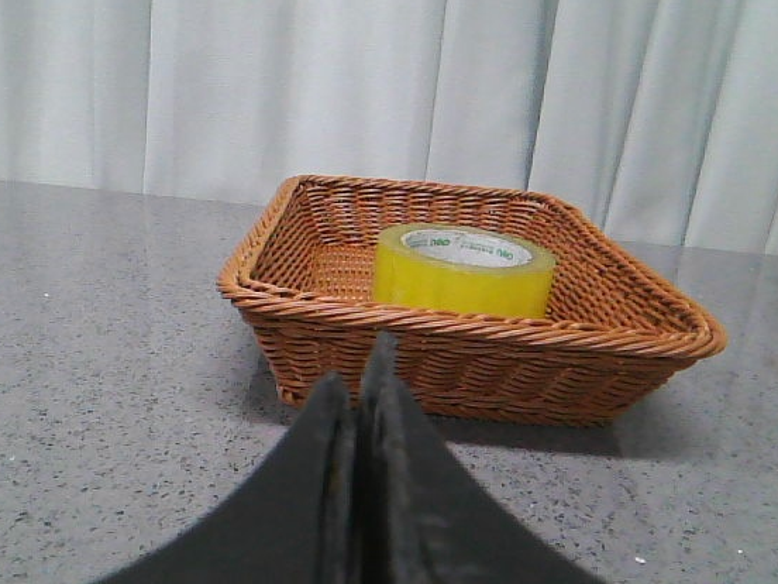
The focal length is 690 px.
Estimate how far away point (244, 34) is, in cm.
73.6
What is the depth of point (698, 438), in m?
0.361
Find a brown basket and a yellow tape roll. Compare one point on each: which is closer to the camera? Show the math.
Brown basket: at (616, 330), depth ≈ 30.9 cm
Yellow tape roll: at (447, 267), depth ≈ 38.6 cm
Comparison: 30.9 < 38.6
Closer to the camera: brown basket
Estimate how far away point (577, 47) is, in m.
0.729
